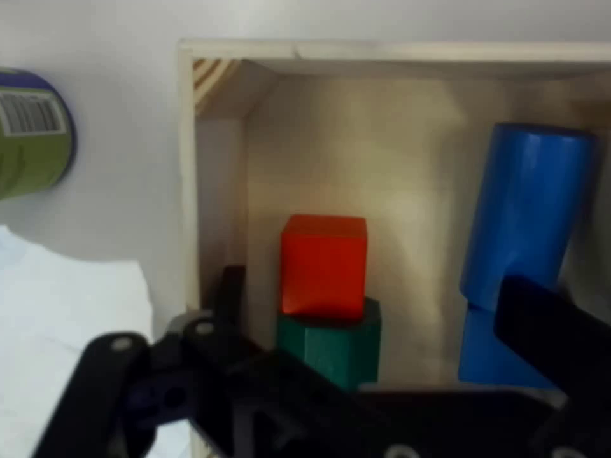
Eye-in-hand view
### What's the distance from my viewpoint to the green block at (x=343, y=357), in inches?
7 in.

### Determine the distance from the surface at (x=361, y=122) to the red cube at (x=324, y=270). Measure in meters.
0.06 m.

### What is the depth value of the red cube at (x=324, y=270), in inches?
7 in.

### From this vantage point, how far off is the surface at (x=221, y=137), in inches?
6 in.

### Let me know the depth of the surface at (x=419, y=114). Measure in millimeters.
182 mm.

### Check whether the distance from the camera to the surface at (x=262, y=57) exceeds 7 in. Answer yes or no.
No.

